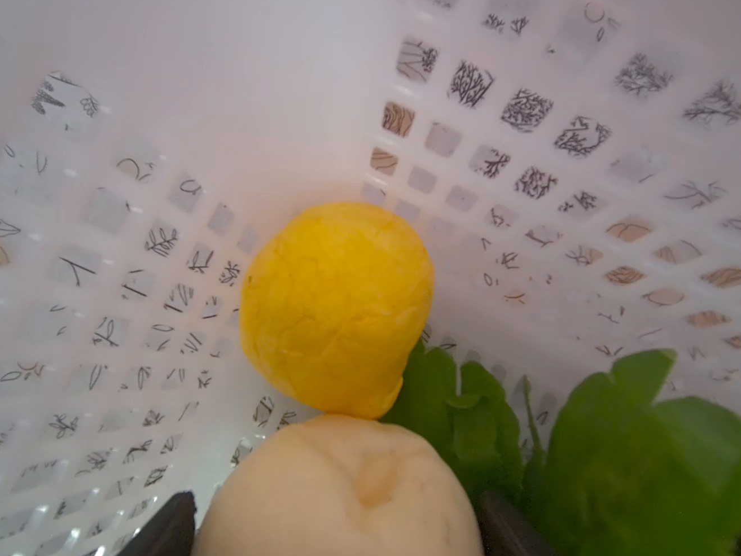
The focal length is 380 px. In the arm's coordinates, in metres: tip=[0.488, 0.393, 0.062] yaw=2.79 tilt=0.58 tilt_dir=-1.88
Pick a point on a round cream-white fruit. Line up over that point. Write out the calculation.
Round cream-white fruit: at (336, 554)
Going straight down, the gripper lands at: (332, 516)
Error right in the image ~ 0.001 m
Error up in the image ~ 0.005 m, ignoring height (the point only appears below the landing spot because of the viewpoint)
Image right, in the arm's axes = (cos(yaw), sin(yaw)) = (cos(2.79), sin(2.79)) = (-0.939, 0.344)
Image up, in the arm's axes = (-sin(yaw), cos(yaw)) = (-0.344, -0.939)
Move = error right * image right + error up * image up = 0.001 * (-0.939, 0.344) + 0.005 * (-0.344, -0.939) = (-0.003, -0.004) m
Goal = tip + move = (0.488, 0.393) + (-0.003, -0.004) = (0.485, 0.389) m
Length of the move = sqrt((-0.003)**2 + (-0.004)**2) = 0.005 m
Lined up before the move (within 0.02 m)? 0.005 < 0.02, so yes
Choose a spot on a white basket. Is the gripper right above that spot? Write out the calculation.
White basket: at (614, 230)
Going straight down, the gripper lands at: (332, 516)
Error right in the image ~ 0.059 m
Error up in the image ~ 0.062 m
Image right, in the arm's axes = (cos(yaw), sin(yaw)) = (cos(2.79), sin(2.79)) = (-0.939, 0.344)
Image up, in the arm's axes = (-sin(yaw), cos(yaw)) = (-0.344, -0.939)
Move = error right * image right + error up * image up = 0.059 * (-0.939, 0.344) + 0.062 * (-0.344, -0.939) = (-0.077, -0.038) m
Goal = tip + move = (0.488, 0.393) + (-0.077, -0.038) = (0.411, 0.355) m
Length of the move = sqrt((-0.077)**2 + (-0.038)**2) = 0.086 m
Lined up (within 0.02 m)? 0.086 >= 0.02, so no
